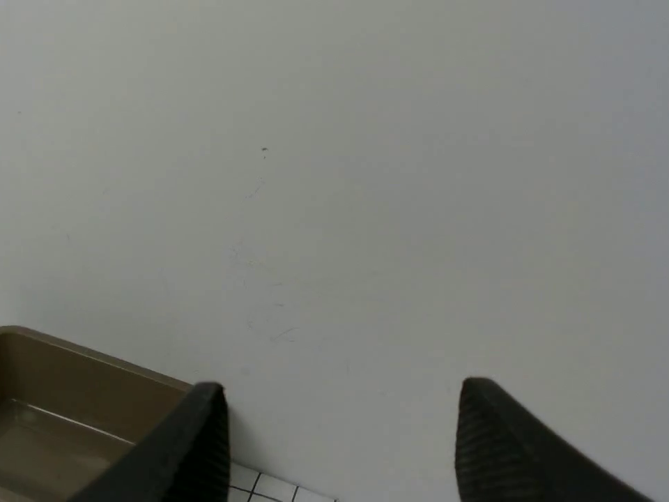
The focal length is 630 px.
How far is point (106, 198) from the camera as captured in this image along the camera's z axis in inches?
22.70

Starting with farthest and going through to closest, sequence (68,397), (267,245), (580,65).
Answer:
1. (68,397)
2. (267,245)
3. (580,65)

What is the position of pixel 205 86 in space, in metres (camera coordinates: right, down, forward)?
(-0.103, -0.131, 0.504)

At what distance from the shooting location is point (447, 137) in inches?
18.53

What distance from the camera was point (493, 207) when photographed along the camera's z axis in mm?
484

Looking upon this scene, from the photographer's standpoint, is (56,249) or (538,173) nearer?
(538,173)

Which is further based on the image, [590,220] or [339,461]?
[339,461]

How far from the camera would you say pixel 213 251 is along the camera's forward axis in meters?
0.569

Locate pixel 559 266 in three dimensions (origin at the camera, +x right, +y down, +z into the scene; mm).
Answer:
(172, 12, 490)

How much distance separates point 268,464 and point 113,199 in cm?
31.9

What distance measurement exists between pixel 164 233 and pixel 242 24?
8.00 inches

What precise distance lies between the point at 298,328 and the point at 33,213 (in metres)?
0.283

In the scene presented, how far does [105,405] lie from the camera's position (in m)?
0.656

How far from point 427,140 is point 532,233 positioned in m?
0.107

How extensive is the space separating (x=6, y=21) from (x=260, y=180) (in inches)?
10.00

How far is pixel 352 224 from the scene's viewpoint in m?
0.521

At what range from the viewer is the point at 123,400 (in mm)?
649

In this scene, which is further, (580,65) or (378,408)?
(378,408)

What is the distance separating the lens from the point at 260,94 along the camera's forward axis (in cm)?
49.4

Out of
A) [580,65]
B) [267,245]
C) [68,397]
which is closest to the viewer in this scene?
[580,65]

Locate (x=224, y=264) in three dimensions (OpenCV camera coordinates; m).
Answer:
(-0.100, 0.012, 0.572)

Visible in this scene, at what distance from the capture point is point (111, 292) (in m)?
0.623

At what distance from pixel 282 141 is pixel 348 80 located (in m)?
0.074
